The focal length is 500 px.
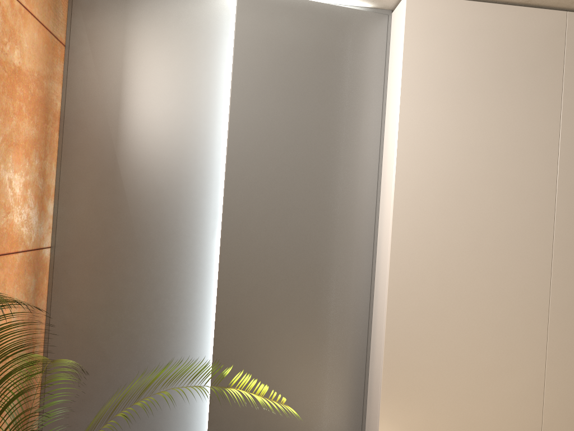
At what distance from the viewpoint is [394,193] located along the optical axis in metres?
2.32

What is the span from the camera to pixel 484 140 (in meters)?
2.36

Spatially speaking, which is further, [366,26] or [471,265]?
[366,26]

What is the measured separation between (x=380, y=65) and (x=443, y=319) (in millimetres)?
1295

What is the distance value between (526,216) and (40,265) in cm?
229

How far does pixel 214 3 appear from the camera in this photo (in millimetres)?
2464

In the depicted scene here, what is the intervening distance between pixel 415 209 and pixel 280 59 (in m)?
0.96

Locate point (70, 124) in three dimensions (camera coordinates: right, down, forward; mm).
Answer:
(-1045, -437, 2398)

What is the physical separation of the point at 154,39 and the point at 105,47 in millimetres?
240

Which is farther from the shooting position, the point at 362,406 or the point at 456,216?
the point at 362,406

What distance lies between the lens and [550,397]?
2.38m

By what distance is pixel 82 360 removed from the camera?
7.88 ft

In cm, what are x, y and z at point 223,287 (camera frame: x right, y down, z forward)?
(-30, 34, 233)

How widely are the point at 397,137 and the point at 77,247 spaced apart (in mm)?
1616

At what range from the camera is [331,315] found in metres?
2.47

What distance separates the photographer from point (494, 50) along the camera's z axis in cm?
237

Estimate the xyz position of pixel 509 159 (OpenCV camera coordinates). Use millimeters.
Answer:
(1062, -269, 2370)

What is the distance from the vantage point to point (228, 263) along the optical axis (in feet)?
7.67

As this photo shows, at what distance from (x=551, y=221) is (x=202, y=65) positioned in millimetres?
1861

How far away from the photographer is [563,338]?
7.85 ft

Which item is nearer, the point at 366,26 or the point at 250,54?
the point at 250,54
